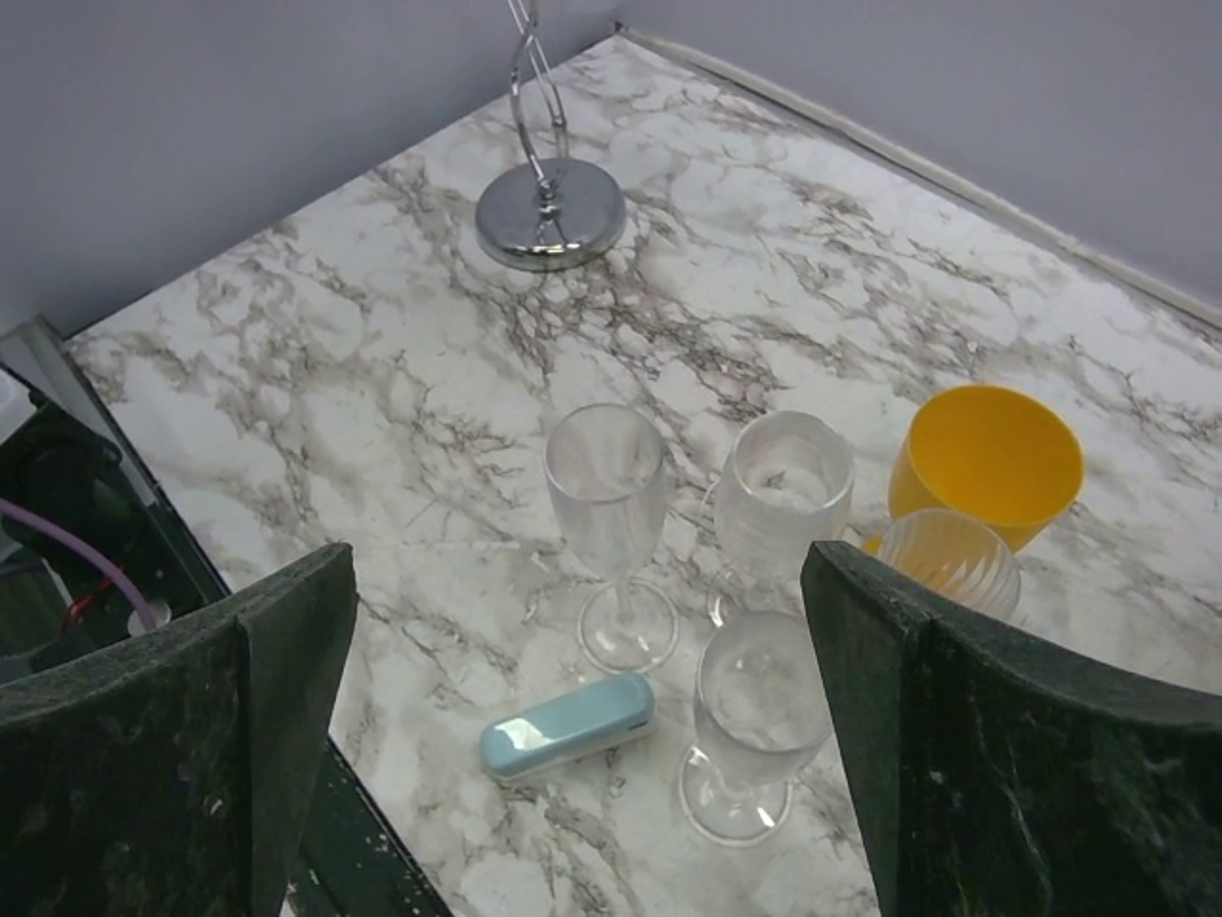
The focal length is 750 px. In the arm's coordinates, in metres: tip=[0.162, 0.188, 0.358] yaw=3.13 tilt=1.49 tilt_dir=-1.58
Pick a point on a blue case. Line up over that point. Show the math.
Blue case: pixel (587, 721)
Going straight down, the gripper lands at: (638, 832)
Error right in the image ≈ -0.026 m
Error up in the image ≈ 0.052 m
Image right, in the arm's axes = (cos(yaw), sin(yaw)) = (cos(3.13), sin(3.13)) = (-1.000, 0.012)
Image up, in the arm's axes = (-sin(yaw), cos(yaw)) = (-0.012, -1.000)
Move = error right * image right + error up * image up = -0.026 * (-1.000, 0.012) + 0.052 * (-0.012, -1.000) = (0.025, -0.052) m
New position = tip + move = (0.162, 0.188) + (0.025, -0.052) = (0.187, 0.136) m
Length of the move = sqrt(0.025^2 + (-0.052)^2) = 0.058 m
Lined up before moving (within 0.02 m)? 0.058 >= 0.02, so no
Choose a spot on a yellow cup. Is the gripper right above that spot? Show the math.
Yellow cup: pixel (986, 453)
Going straight down, the gripper lands at: (638, 832)
Error right in the image ≈ 0.196 m
Error up in the image ≈ 0.158 m
Image right, in the arm's axes = (cos(yaw), sin(yaw)) = (cos(3.13), sin(3.13)) = (-1.000, 0.012)
Image up, in the arm's axes = (-sin(yaw), cos(yaw)) = (-0.012, -1.000)
Move = error right * image right + error up * image up = 0.196 * (-1.000, 0.012) + 0.158 * (-0.012, -1.000) = (-0.198, -0.156) m
New position = tip + move = (0.162, 0.188) + (-0.198, -0.156) = (-0.036, 0.032) m
Length of the move = sqrt((-0.198)^2 + (-0.156)^2) = 0.252 m
Lined up (within 0.02 m)? 0.252 >= 0.02, so no
